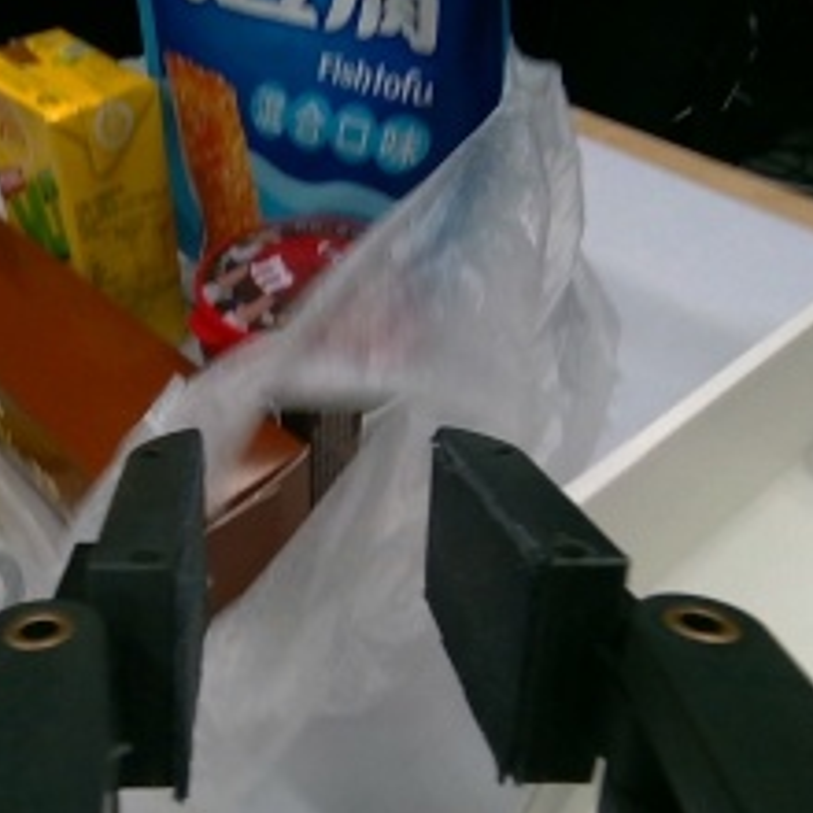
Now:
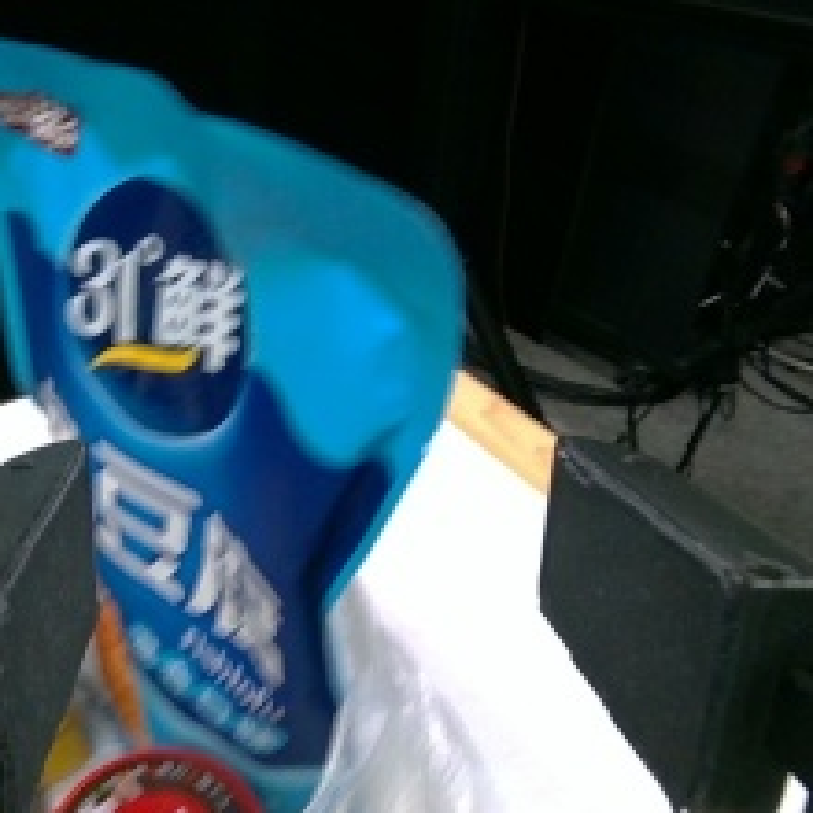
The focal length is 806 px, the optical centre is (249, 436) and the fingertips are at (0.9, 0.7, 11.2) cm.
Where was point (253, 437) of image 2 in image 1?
out of view
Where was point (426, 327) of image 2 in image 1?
out of view
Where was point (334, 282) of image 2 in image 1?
out of view
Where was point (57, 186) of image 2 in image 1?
out of view
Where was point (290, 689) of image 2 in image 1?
[442, 54]
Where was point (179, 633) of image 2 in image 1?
[315, 64]
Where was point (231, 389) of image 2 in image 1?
out of view
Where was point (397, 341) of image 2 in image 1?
out of view
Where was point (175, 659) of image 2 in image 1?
[310, 98]
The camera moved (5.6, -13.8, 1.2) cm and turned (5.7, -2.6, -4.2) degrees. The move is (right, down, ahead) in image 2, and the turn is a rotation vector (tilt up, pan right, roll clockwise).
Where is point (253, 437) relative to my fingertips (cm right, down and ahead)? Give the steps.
Same point in image 1: out of view, so can't triangulate
Depth by eye ≈ 18.1 cm
Right of the camera = (x − centre x) × depth ÷ focal length = (253 − 249) × 18.1 ÷ 806 = 0.1 cm
Down from the camera = (y − centre y) × depth ÷ focal length = (437 − 436) × 18.1 ÷ 806 = 0.0 cm
From the fingertips = (right, down, depth) − fingertips = (0.1, 0.0, 18.1) − (0.9, 0.7, 11.2) = (-0.8, -0.7, 6.9) cm
Would the fingertips close on that exact spot? no
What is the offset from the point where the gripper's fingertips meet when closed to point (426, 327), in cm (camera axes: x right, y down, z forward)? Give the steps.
Same point in image 1: out of view, so can't triangulate
Depth by eye ≈ 13.3 cm
Right of the camera = (x − centre x) × depth ÷ focal length = (426 − 249) × 13.3 ÷ 806 = 2.9 cm
Down from the camera = (y − centre y) × depth ÷ focal length = (327 − 436) × 13.3 ÷ 806 = -1.8 cm
From the fingertips = (right, down, depth) − fingertips = (2.9, -1.8, 13.3) − (0.9, 0.7, 11.2) = (2.0, -2.5, 2.1) cm
Would the fingertips close on that exact spot? no
